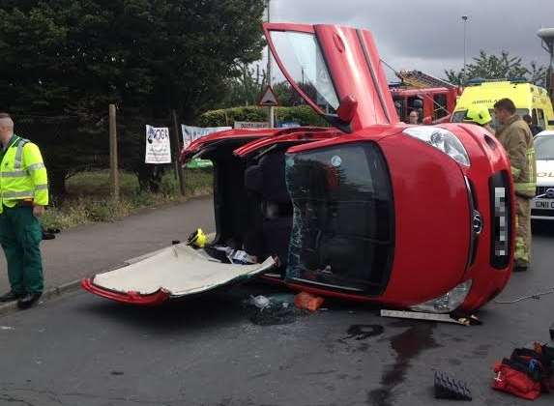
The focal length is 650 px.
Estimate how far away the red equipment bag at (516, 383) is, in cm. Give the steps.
Endpoints: (493, 370), (540, 393)
Physical size ≈ 31.2 cm
Size in pixels = sqrt((540 - 493)^2 + (393 - 370)^2) = 52 px
Distance = focal length * physical size / size in pixels = 650 * 31.2 / 52 = 390.0 cm
